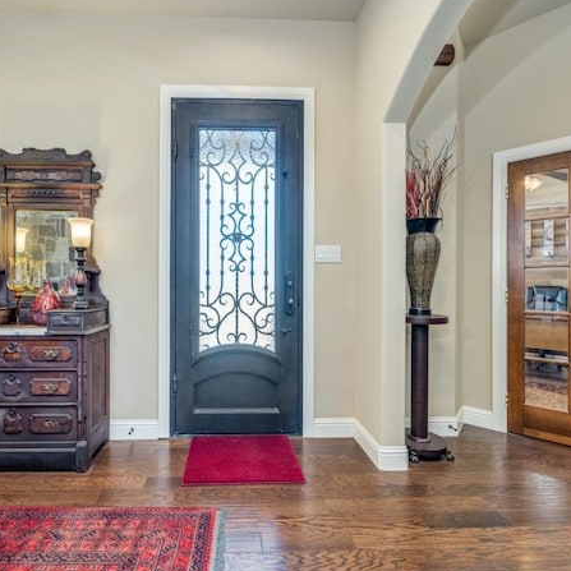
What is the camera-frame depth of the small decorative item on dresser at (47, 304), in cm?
290.2
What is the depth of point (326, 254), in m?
3.178
